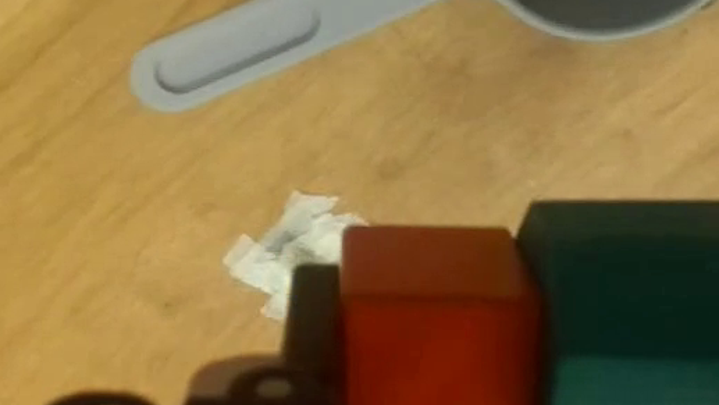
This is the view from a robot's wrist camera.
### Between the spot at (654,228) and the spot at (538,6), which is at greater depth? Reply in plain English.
The spot at (538,6).

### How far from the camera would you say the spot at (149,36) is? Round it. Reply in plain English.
Around 11 inches.

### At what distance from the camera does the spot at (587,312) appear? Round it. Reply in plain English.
The camera is 5 inches from the spot at (587,312).

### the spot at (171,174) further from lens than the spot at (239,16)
Yes.

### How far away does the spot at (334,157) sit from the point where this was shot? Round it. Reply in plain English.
That's 13 inches.

